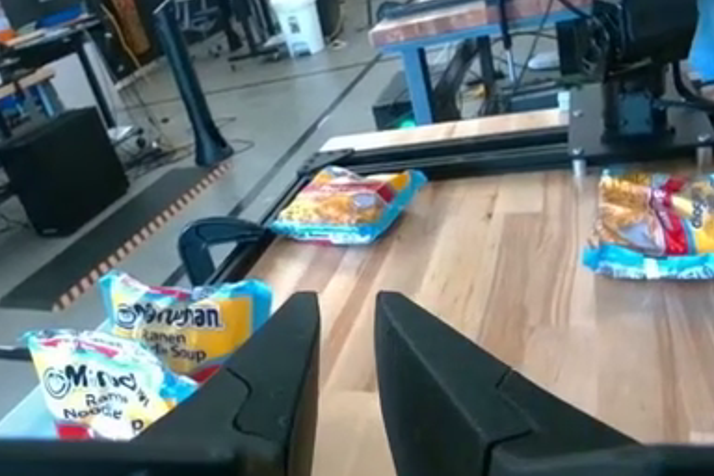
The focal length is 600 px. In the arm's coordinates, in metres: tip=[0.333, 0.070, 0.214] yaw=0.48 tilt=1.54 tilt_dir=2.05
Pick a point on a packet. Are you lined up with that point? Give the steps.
Packet: pixel (675, 222)
Where the gripper would land if lowered vertically: below the image
Error right in the image ≈ 0.224 m
Error up in the image ≈ 0.304 m
Image right, in the arm's axes = (cos(yaw), sin(yaw)) = (cos(0.48), sin(0.48)) = (0.887, 0.462)
Image up, in the arm's axes = (-sin(yaw), cos(yaw)) = (-0.462, 0.887)
Move = error right * image right + error up * image up = 0.224 * (0.887, 0.462) + 0.304 * (-0.462, 0.887) = (0.058, 0.373) m
Target = tip + move = (0.333, 0.070) + (0.058, 0.373) = (0.391, 0.443) m
Distance to move = sqrt(0.058^2 + 0.373^2) = 0.377 m
Lined up (within 0.02 m)? 0.377 >= 0.02, so no
